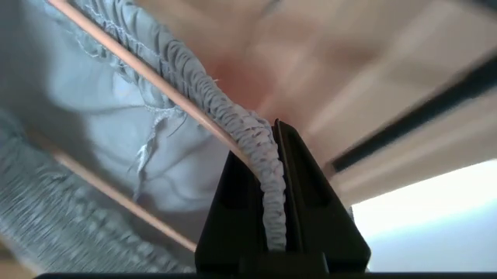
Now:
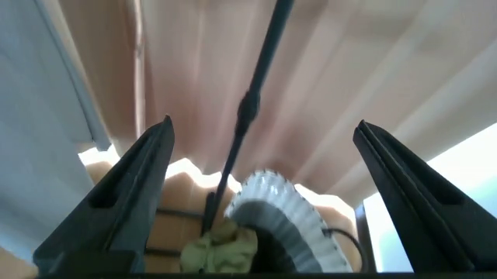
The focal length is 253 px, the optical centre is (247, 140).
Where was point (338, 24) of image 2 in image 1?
[381, 81]
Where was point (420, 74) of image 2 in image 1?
[443, 121]
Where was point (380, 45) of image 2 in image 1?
[414, 98]
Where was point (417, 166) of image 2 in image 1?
on the gripper
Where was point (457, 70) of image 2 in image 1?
[478, 121]
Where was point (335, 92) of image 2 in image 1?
[356, 131]
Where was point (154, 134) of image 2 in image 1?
on the gripper
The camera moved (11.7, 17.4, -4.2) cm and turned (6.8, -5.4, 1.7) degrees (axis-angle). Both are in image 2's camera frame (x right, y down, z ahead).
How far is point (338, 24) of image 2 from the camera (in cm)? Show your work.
Same point in image 1: (381, 81)
Lens distortion: small
Without the rotation = (381, 81) rotated by (-6.8, 5.4, -1.7) degrees = (408, 105)
Disparity in y = 105 − 24 = 81 px
Pixels from centre = 105 − 140 = -35 px
Depth = (focal length × move down − pixels from centre × move ahead) ÷ disparity = (253 × 17.4 − (-35) × (-4.2)) ÷ 81 = (4402.2 − 147) ÷ 81 = 4255.2 ÷ 81 = 52.5 cm
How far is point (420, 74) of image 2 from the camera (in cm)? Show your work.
Same point in image 1: (443, 121)
Lens distortion: small
Without the rotation = (443, 121) rotated by (-6.8, 5.4, -1.7) degrees = (483, 144)
Disparity in y = 144 − 74 = 70 px
Pixels from centre = 144 − 140 = 4 px
Depth = (focal length × move down − pixels from centre × move ahead) ÷ disparity = (253 × 17.4 − 4 × (-4.2)) ÷ 70 = (4402.2 − (-16.8)) ÷ 70 = 4419 ÷ 70 = 63.1 cm
